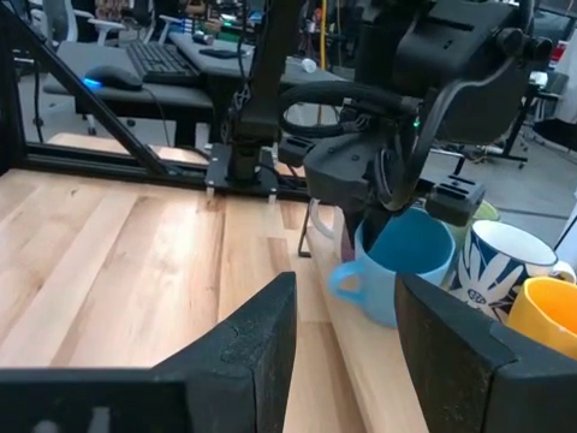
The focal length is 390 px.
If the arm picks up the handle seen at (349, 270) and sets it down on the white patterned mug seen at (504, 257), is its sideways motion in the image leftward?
No
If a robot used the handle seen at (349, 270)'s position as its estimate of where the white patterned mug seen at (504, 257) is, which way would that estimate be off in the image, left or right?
Left
